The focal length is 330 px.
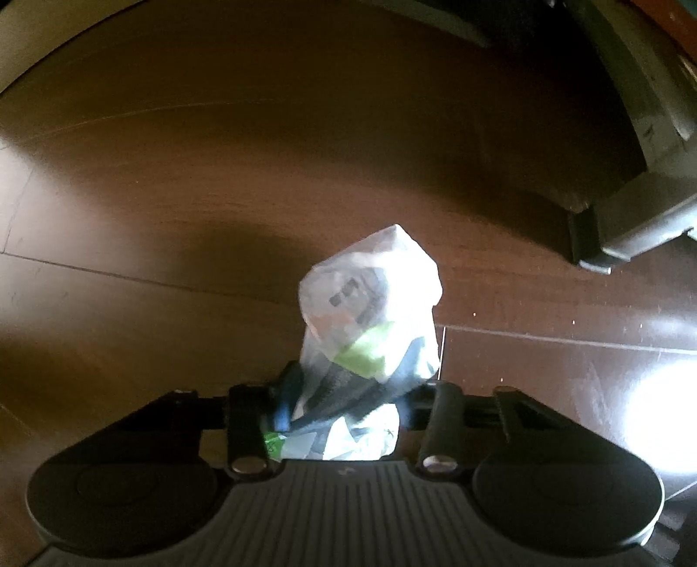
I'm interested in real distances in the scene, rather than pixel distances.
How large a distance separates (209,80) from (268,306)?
7.94 inches

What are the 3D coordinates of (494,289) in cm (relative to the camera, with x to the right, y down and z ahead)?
(8.9, 0.0, 17.8)

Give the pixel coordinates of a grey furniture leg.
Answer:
[631, 235]

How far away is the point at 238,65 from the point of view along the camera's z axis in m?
0.22

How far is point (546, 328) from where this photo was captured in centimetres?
17.3

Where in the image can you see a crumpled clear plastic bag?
[370, 297]

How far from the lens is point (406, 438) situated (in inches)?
6.11

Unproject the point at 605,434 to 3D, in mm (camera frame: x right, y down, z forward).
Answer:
(185, 103, 157)

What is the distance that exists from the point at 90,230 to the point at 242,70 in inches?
6.95

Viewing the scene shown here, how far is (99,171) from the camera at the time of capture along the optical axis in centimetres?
19.8

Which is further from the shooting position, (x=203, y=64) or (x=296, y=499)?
(x=203, y=64)

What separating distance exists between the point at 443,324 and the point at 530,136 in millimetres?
165

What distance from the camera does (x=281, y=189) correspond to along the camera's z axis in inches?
7.50

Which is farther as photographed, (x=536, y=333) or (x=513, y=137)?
(x=513, y=137)

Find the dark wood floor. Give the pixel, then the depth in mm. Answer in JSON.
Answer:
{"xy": [217, 174], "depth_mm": 193}

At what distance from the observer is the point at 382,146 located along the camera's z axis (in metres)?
0.20

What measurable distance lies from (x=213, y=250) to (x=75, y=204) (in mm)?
152

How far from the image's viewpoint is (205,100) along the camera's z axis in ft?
0.69

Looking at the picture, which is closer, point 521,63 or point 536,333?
point 536,333

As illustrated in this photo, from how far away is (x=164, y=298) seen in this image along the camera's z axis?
17.7 cm
